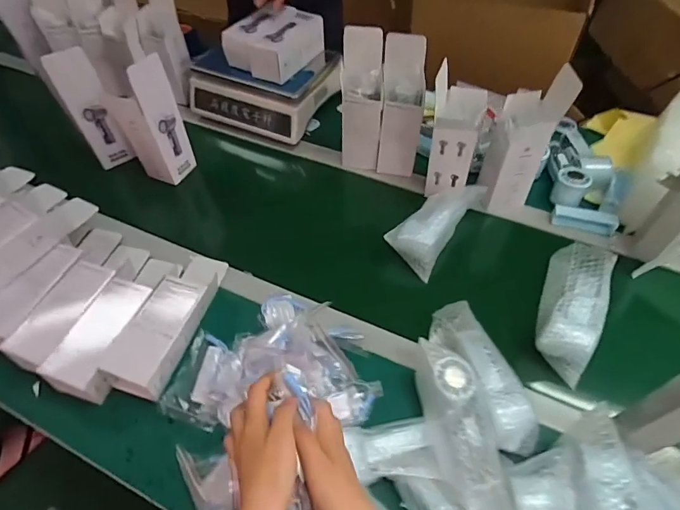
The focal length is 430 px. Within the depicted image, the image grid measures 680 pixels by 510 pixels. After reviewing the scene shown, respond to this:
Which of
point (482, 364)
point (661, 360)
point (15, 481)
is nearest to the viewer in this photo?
point (482, 364)

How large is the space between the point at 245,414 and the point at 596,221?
2.163 ft

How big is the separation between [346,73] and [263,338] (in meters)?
0.48

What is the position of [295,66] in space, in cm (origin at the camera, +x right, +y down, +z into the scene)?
(-9.1, -38.3, 87.0)

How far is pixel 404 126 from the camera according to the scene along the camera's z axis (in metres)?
0.78

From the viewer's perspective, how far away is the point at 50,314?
24.58 inches

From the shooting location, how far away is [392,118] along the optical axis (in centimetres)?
78.0

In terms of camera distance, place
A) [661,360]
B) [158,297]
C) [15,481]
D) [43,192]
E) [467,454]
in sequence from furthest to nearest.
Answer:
[15,481] → [661,360] → [43,192] → [158,297] → [467,454]

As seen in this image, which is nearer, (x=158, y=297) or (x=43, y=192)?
(x=158, y=297)

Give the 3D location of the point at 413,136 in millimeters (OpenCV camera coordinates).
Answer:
(135, -219, 789)

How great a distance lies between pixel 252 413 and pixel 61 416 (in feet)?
1.30

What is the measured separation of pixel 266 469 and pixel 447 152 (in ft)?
1.88

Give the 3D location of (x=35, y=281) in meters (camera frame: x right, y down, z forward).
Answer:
(-0.462, 0.040, 0.650)

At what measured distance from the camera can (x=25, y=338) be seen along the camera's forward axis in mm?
595

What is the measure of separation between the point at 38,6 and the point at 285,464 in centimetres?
109.7

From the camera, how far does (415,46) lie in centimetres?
72.4

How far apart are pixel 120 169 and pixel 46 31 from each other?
34.4 centimetres

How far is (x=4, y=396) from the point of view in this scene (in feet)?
2.03

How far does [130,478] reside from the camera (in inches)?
21.63

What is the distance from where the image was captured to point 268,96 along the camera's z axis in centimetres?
88.8

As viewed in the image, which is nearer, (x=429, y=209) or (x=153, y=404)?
(x=153, y=404)

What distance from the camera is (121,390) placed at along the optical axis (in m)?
0.61

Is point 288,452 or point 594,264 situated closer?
point 288,452
